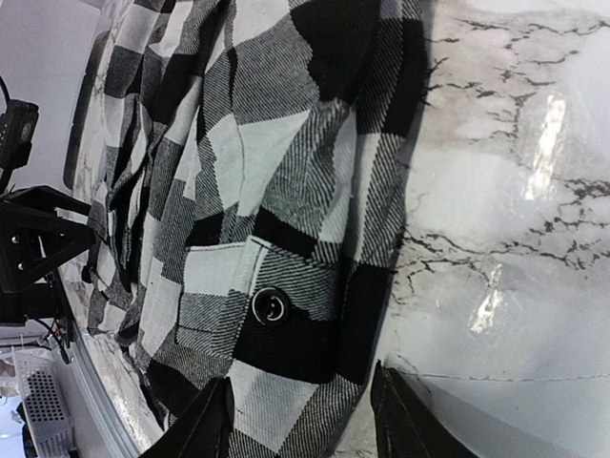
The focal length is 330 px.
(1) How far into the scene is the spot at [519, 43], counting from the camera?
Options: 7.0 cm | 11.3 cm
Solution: 7.0 cm
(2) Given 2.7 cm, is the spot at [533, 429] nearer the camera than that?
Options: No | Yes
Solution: No
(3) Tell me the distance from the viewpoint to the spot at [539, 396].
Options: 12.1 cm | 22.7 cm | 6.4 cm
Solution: 6.4 cm
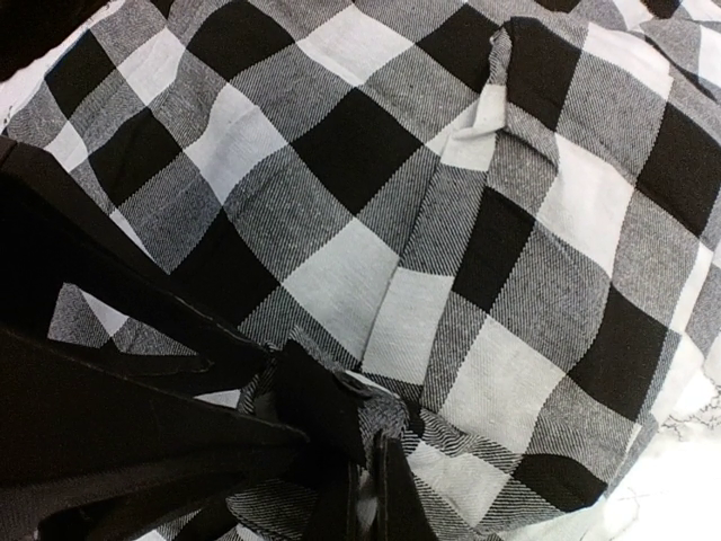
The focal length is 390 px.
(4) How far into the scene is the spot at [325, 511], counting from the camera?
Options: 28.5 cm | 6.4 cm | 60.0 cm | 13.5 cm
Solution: 6.4 cm
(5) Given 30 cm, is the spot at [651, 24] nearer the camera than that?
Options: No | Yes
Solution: Yes
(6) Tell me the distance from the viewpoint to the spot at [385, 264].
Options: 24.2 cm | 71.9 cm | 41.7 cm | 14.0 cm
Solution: 14.0 cm
